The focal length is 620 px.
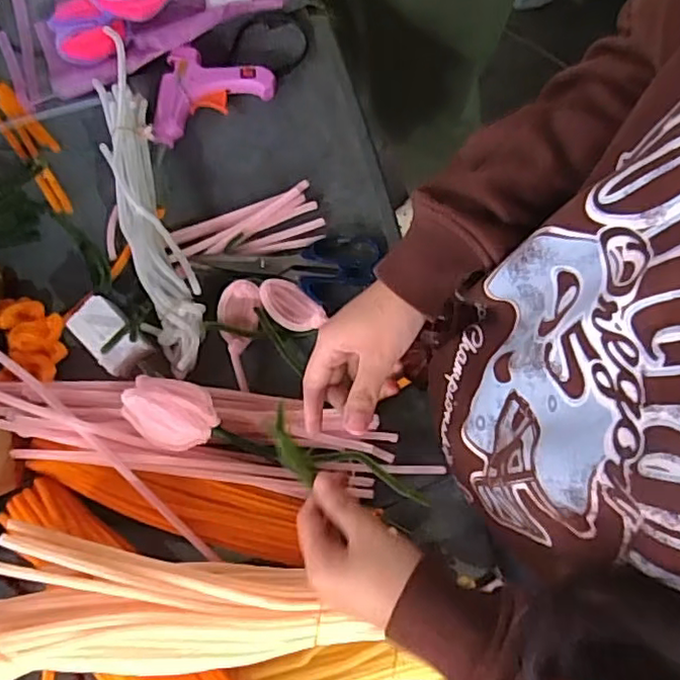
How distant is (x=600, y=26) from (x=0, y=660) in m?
1.725

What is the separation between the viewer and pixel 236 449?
0.528 meters

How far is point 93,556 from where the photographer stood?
437 millimetres

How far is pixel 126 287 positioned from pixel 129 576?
0.882ft

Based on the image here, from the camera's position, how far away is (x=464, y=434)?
407 millimetres

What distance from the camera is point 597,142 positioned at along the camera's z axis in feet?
1.233

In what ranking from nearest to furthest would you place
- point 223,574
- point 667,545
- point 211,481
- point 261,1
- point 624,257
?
1. point 667,545
2. point 624,257
3. point 223,574
4. point 211,481
5. point 261,1

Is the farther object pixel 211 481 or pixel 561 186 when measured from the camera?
pixel 211 481

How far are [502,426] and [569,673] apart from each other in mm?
133

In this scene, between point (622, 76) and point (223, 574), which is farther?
point (223, 574)

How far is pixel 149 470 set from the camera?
0.509m

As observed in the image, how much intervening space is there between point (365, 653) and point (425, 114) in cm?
75.0

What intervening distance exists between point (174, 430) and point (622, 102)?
38.3 centimetres

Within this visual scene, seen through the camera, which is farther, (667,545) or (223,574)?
(223,574)

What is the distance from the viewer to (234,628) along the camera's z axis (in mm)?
429

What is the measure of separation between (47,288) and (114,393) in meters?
0.140

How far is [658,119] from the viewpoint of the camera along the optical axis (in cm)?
30.1

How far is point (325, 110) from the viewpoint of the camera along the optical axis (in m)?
0.629

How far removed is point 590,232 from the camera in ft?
0.967

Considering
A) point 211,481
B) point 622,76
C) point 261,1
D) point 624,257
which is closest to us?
point 624,257

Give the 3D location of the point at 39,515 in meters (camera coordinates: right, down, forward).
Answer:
(-0.243, 0.142, 0.507)

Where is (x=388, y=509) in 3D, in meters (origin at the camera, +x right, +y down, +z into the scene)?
(0.041, 0.146, 0.536)

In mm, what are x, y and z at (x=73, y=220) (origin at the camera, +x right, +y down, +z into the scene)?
(-259, -116, 606)
